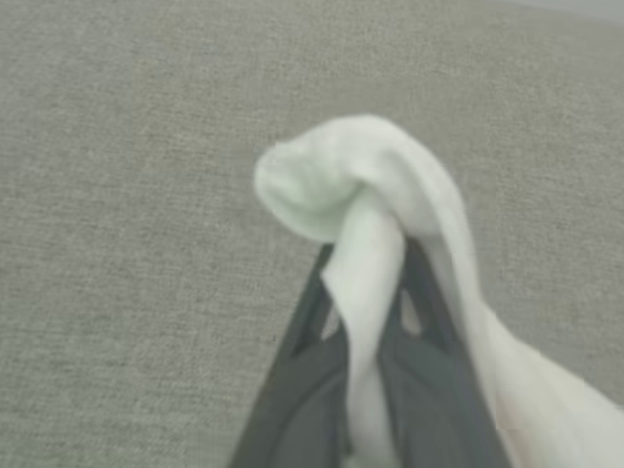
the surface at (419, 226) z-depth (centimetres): 8.8
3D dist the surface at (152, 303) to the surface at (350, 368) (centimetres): 13.1
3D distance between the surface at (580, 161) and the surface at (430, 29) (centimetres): 11.9
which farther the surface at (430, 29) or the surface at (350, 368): surface at (430, 29)
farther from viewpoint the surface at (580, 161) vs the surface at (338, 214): surface at (580, 161)
